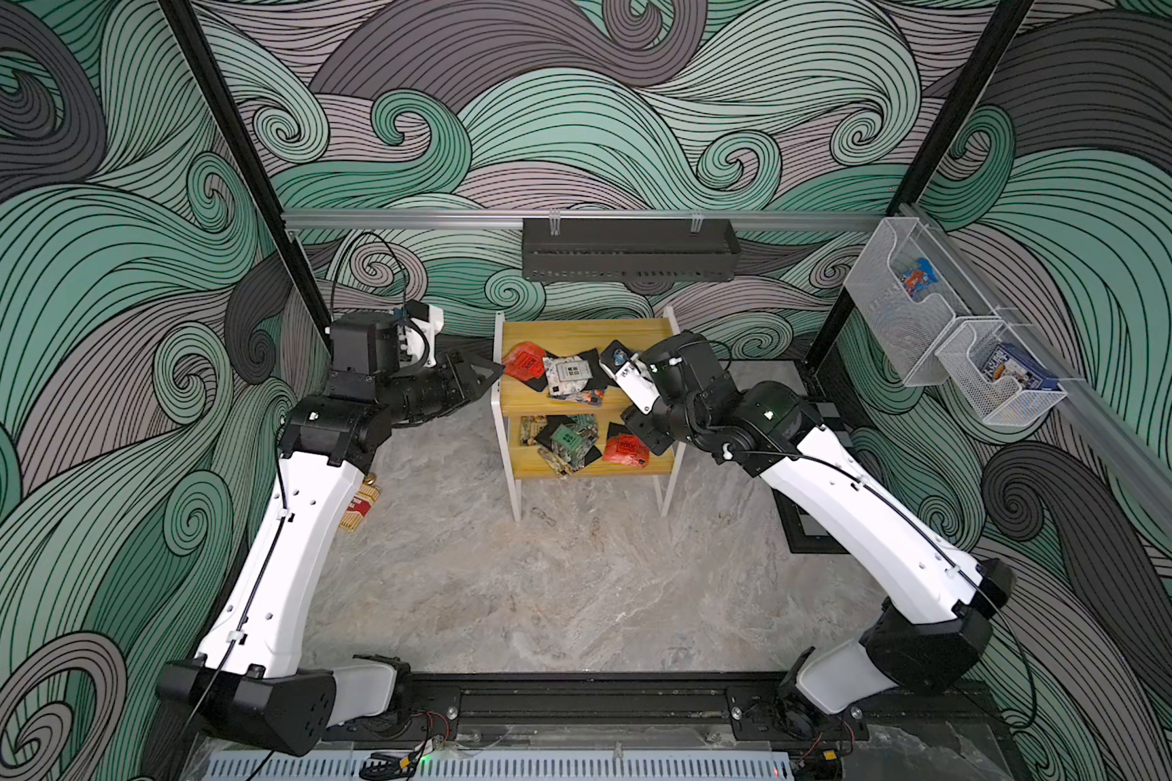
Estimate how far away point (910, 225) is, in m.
0.888
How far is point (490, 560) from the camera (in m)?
0.910
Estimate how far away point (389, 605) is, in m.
0.856
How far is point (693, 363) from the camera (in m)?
0.485
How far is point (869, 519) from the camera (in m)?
0.425
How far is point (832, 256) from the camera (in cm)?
106.0
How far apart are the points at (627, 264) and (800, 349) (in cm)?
60.6
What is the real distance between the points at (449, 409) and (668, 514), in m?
0.537
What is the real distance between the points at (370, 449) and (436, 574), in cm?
49.4
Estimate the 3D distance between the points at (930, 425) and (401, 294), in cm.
110.0
